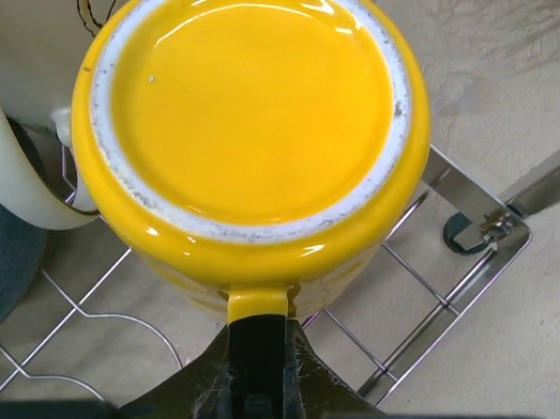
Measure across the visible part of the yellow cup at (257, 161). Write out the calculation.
True span ≈ 7.5 cm
Edge pixels: (76, 161), (425, 161)
Apparent span = 425 − 76 = 349 px
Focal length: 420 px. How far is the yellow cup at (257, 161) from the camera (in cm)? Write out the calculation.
Distance from the camera = focal length × true span / apparent span = 420 × 7.5 / 349 = 9.0 cm
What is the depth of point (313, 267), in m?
0.086
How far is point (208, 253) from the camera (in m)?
0.083
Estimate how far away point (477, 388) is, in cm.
21.2
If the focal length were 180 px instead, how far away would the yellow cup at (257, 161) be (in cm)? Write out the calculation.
Distance from the camera = focal length × true span / apparent span = 180 × 7.5 / 349 = 3.9 cm
